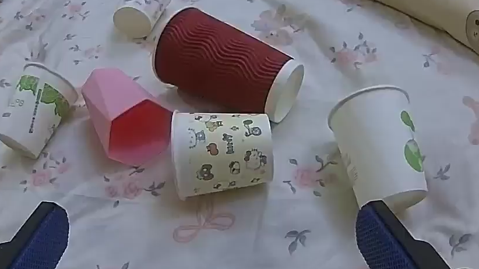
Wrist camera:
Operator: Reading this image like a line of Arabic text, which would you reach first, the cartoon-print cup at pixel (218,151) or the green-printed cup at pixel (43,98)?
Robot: the cartoon-print cup
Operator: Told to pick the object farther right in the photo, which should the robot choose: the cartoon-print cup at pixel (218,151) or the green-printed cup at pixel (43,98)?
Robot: the cartoon-print cup
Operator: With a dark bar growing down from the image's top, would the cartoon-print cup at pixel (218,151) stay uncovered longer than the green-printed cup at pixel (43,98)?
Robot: yes
